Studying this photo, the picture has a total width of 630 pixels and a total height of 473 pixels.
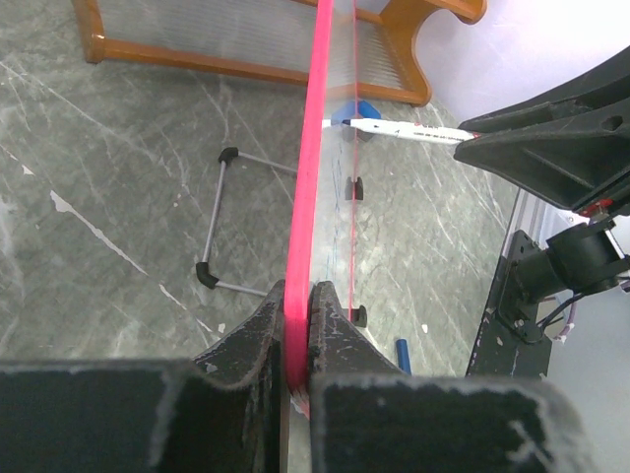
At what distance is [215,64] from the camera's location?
0.471 metres

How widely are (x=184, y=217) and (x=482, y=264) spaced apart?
0.422 m

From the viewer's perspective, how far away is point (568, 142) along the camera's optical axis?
0.736 feet

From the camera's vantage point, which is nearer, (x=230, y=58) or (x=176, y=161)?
(x=176, y=161)

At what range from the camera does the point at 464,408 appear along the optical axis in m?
0.033

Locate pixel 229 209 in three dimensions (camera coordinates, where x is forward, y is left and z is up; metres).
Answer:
(0.418, 0.083, 0.027)

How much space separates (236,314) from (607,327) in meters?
0.675

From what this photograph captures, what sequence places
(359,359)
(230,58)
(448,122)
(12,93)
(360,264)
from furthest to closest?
1. (448,122)
2. (230,58)
3. (360,264)
4. (12,93)
5. (359,359)

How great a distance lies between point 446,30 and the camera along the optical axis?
73.0 cm

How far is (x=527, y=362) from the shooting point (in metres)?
0.551

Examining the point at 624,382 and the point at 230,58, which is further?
the point at 624,382

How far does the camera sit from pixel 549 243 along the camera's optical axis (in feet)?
1.818

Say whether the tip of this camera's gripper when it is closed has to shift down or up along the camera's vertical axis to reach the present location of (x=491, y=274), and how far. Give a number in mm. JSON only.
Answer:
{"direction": "down", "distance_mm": 36}

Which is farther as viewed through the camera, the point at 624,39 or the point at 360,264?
the point at 624,39

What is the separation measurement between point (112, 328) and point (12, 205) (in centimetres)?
11.9

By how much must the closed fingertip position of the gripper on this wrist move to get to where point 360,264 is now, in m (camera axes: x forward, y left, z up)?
(0.330, -0.055, -0.013)

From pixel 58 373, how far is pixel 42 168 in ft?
1.217

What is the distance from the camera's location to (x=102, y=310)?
0.320 meters

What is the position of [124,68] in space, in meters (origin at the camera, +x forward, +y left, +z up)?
(0.426, 0.190, 0.168)

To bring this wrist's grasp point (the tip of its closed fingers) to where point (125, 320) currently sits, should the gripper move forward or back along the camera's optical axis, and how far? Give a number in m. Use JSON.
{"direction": "forward", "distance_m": 0.176}

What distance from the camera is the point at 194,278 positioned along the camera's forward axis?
14.54 inches

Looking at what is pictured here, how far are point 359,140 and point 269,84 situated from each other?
139 millimetres

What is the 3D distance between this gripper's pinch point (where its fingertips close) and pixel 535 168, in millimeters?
171

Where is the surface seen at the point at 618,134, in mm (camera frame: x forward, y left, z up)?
(204, -149, 50)

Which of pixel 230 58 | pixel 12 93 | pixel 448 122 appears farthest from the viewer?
pixel 448 122

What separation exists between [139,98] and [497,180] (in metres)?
0.584

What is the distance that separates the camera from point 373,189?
54.6cm
